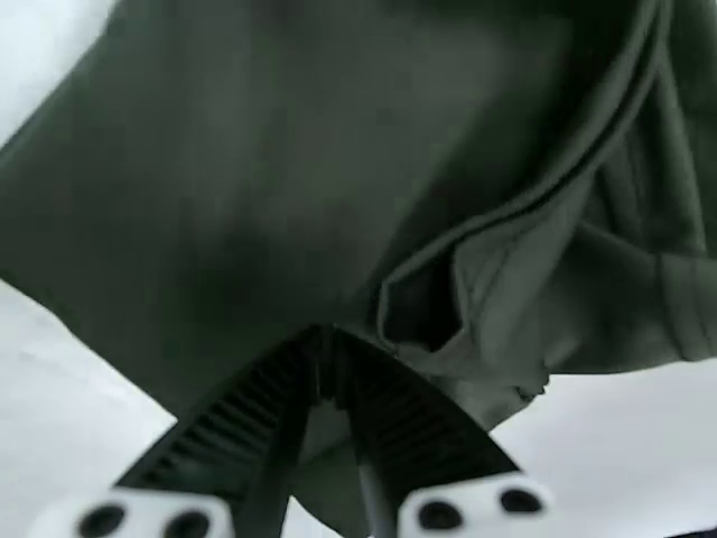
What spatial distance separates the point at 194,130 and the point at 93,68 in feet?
0.093

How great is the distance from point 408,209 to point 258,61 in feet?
0.185

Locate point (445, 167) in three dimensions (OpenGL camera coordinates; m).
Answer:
(0.024, 0.028, -0.142)

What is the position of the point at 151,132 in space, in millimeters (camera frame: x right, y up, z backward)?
(-56, 36, -137)

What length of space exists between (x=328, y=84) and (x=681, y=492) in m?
0.233

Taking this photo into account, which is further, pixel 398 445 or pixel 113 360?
pixel 113 360

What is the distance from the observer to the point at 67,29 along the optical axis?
0.128 metres

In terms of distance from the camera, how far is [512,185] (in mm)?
144

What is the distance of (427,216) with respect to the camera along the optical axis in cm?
14.8

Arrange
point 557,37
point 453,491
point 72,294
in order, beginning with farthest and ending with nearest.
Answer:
point 72,294
point 557,37
point 453,491

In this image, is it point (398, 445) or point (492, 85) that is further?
point (492, 85)

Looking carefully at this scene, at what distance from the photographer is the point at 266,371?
11.1 centimetres

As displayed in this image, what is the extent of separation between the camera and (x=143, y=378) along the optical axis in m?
0.176

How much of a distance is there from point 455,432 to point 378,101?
8.5 cm

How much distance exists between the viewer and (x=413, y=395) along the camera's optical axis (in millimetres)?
104

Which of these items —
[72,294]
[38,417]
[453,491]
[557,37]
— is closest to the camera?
[453,491]

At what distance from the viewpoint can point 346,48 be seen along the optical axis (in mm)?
127

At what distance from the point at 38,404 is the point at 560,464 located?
0.694 feet

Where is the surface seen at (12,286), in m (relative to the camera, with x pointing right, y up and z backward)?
(-0.109, -0.006, -0.160)

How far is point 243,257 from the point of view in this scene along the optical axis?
0.155 metres

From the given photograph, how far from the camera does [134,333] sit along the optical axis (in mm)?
168

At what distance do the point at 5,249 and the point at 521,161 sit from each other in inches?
6.04

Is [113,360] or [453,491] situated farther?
[113,360]
